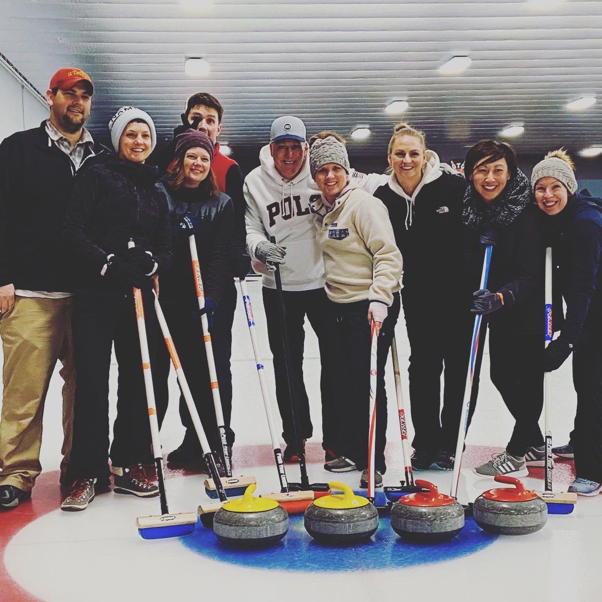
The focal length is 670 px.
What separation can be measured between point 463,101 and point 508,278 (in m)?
8.08

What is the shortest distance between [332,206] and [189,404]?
47.7 inches

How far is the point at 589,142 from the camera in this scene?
14141 millimetres

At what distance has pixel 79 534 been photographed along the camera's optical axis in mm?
2695

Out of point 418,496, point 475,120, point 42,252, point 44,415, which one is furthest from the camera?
point 475,120

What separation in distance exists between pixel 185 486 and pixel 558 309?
205 cm

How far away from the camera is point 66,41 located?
7629mm

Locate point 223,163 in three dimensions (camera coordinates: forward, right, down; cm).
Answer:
(377, -43, -77)

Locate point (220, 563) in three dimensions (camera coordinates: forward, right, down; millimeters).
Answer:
(2373, -283, 924)

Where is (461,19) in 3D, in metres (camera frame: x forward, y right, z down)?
(7.36, 1.75, -3.07)

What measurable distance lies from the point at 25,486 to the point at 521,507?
2179mm

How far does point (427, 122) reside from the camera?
38.9 ft

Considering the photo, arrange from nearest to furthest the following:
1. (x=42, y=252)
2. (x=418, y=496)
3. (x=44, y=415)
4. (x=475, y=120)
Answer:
(x=418, y=496)
(x=42, y=252)
(x=44, y=415)
(x=475, y=120)

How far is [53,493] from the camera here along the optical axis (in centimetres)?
324

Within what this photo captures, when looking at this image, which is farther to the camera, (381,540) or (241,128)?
(241,128)

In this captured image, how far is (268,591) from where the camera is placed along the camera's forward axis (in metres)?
2.14

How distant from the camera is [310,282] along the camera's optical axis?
11.9 feet

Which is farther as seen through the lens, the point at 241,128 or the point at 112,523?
the point at 241,128

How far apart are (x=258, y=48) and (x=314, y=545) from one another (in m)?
6.84

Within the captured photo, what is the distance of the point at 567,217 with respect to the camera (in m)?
3.19

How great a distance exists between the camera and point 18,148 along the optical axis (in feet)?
10.2

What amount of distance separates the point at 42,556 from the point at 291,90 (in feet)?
27.3

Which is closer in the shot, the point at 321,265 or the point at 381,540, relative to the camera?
the point at 381,540
